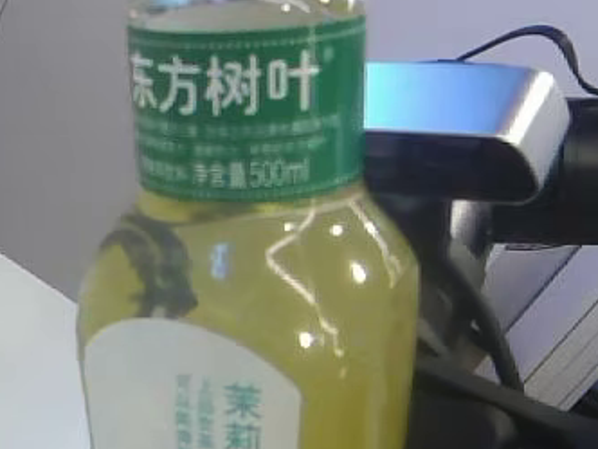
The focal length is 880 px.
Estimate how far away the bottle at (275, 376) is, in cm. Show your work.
Physical size ≈ 7.0 cm
Endpoints: (81, 371), (411, 381)
Size in the image = √((411 - 81)² + (381 - 371)²) = 330 px
Depth = focal length · physical size / size in the image = 880 · 7.0 / 330 = 18.7 cm
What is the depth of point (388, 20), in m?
1.206
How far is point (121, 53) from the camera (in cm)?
122.4
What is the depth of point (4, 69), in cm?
126.0
